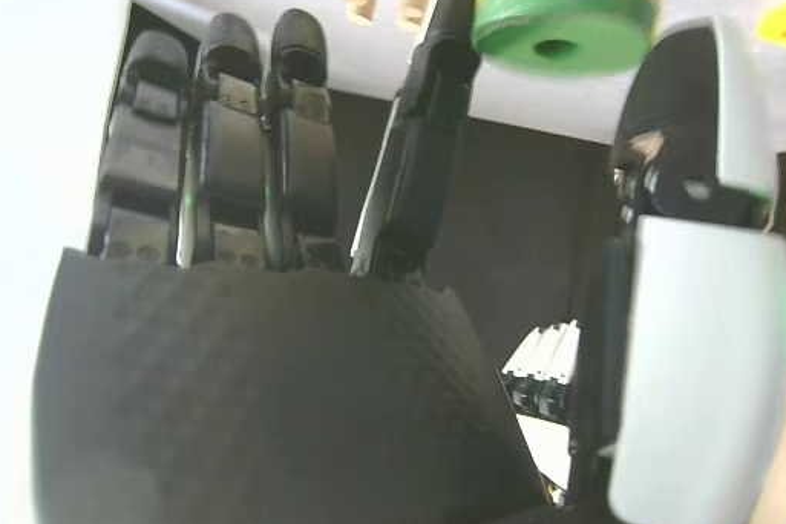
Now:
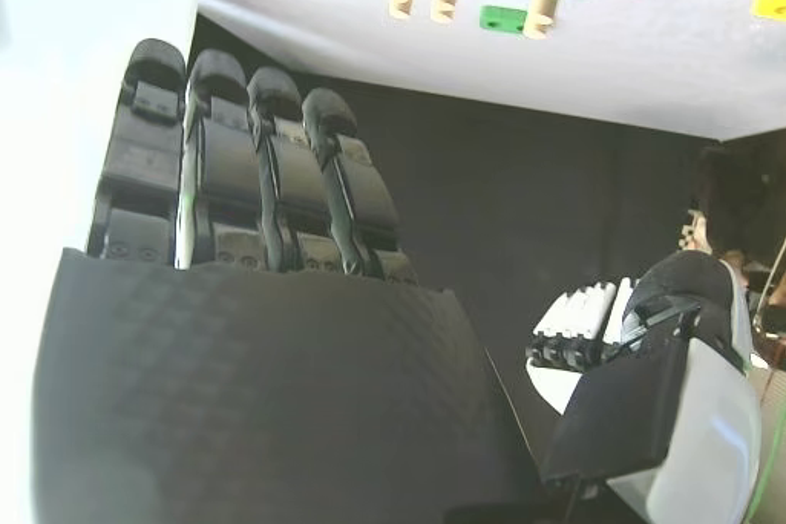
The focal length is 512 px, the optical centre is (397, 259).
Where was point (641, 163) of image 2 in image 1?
[613, 181]
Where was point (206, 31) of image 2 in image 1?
[156, 28]
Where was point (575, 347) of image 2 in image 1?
[548, 392]
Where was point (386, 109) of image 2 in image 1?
[353, 118]
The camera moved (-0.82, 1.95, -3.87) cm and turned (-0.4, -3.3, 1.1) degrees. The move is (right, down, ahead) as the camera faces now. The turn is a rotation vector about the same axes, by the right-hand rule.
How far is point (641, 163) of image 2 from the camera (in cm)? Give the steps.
Same point in image 1: (613, 181)
Lens distortion: small
Corrected for the turn = (613, 181) rotated by (0.4, 3.3, -1.1) degrees = (647, 171)
Parallax in y = 171 − 163 = 8 px, too small to triangulate
Depth ≈ 85.3 cm
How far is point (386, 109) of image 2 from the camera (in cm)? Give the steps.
Same point in image 1: (353, 118)
Lens distortion: small
Corrected for the turn = (353, 118) rotated by (0.4, 3.3, -1.1) degrees = (380, 115)
Parallax in x = 380 − 386 = -6 px, too small to triangulate
Depth ≈ 75.6 cm
